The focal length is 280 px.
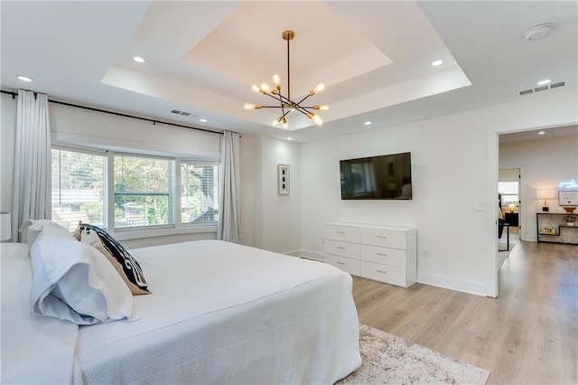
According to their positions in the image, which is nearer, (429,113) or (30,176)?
(30,176)

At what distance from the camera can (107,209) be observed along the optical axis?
145 inches

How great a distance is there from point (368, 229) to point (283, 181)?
1902 mm

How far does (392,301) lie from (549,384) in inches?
61.5

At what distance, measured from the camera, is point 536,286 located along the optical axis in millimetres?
3729

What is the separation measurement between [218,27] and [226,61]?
48 cm

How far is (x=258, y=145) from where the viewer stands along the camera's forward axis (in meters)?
4.98

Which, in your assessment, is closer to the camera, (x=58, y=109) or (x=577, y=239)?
(x=58, y=109)

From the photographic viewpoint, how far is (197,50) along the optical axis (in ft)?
9.25

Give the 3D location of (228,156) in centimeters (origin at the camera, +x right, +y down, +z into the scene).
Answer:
(-99, -59, 457)

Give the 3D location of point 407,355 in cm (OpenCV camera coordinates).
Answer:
(94, 130, 220)

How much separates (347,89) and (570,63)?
2053mm

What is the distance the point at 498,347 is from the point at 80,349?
2.91 meters

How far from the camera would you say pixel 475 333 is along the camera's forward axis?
2537 mm

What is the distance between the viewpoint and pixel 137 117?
3717mm

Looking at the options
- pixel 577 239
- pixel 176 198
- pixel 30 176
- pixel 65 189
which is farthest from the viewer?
pixel 577 239

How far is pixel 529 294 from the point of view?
3.47 m

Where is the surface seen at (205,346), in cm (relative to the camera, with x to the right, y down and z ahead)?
(-37, 69, 123)

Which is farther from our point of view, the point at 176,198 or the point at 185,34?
the point at 176,198

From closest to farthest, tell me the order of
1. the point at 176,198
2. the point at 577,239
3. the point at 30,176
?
1. the point at 30,176
2. the point at 176,198
3. the point at 577,239

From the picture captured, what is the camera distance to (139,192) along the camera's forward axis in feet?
13.3

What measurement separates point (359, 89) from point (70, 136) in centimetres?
352

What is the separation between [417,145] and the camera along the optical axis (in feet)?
13.6
